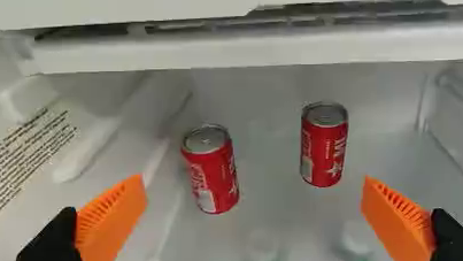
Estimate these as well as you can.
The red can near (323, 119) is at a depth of 33 cm.
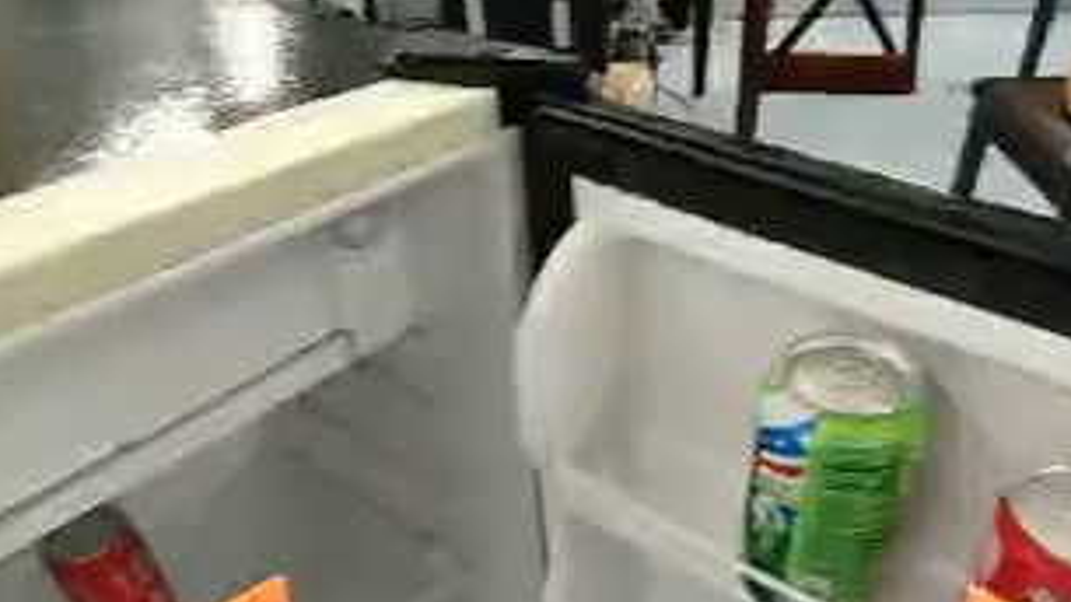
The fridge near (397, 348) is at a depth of 56 cm.
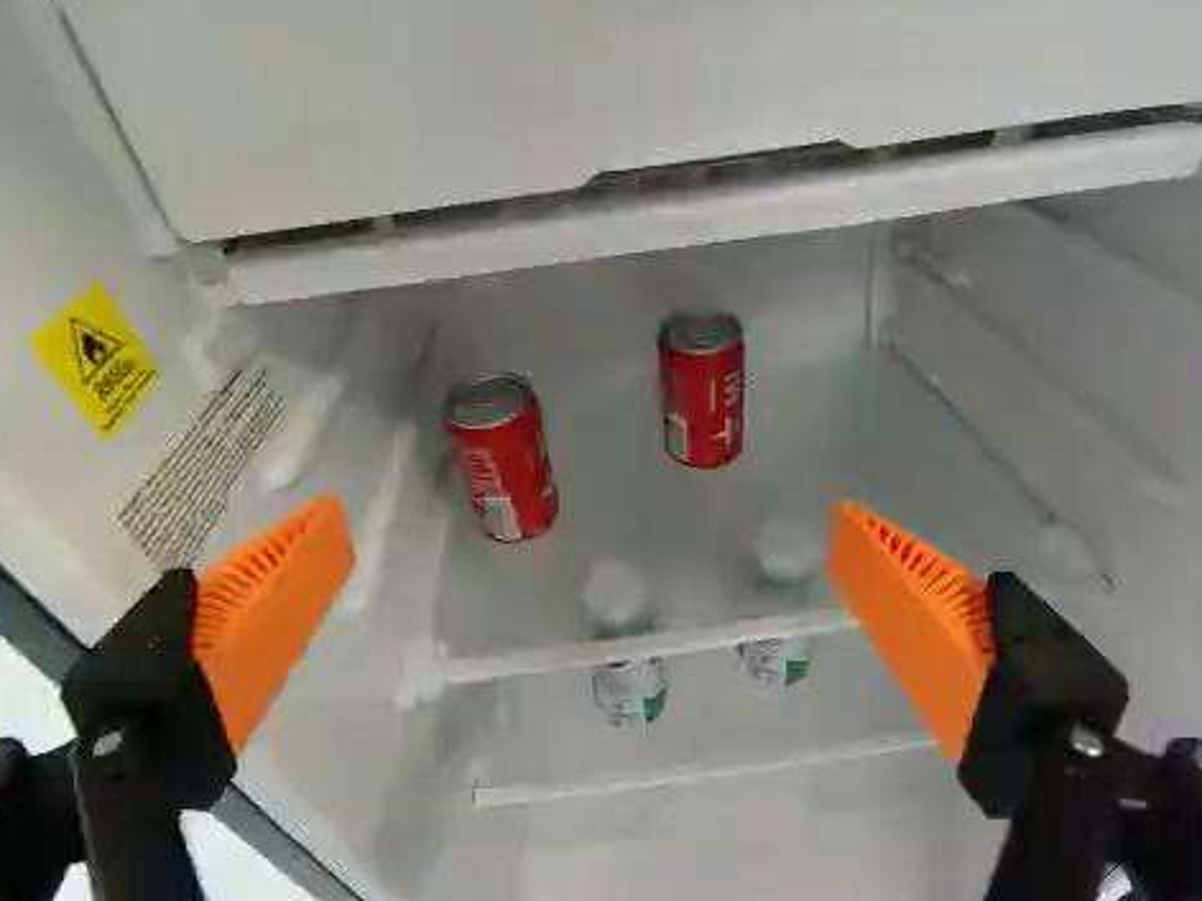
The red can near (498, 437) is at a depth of 35 cm.
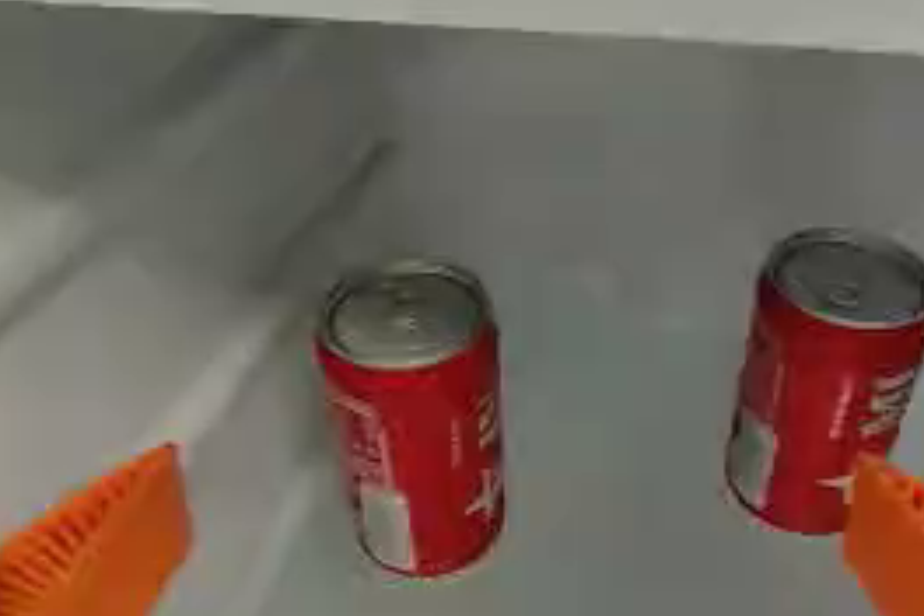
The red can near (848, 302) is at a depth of 27 cm.
